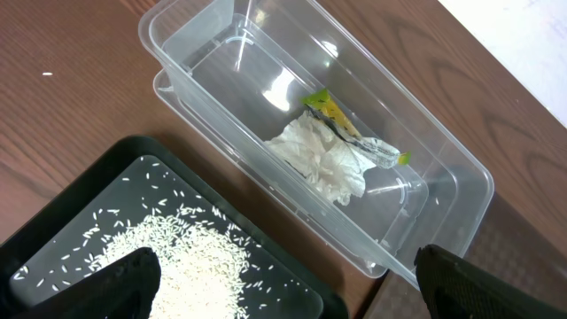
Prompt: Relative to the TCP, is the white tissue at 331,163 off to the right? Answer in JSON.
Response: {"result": true}

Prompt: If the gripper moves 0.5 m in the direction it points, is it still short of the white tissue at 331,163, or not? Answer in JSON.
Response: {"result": false}

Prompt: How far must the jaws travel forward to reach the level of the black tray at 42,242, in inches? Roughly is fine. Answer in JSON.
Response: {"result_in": 5}

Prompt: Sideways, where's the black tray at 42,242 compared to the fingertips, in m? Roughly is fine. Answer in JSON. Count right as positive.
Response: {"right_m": -0.21}

